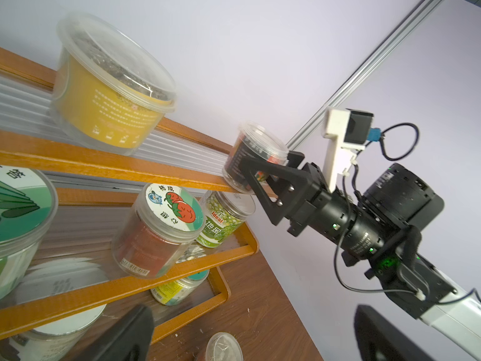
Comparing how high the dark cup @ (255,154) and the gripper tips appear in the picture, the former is higher.
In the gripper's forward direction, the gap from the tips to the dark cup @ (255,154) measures 16.8 cm.
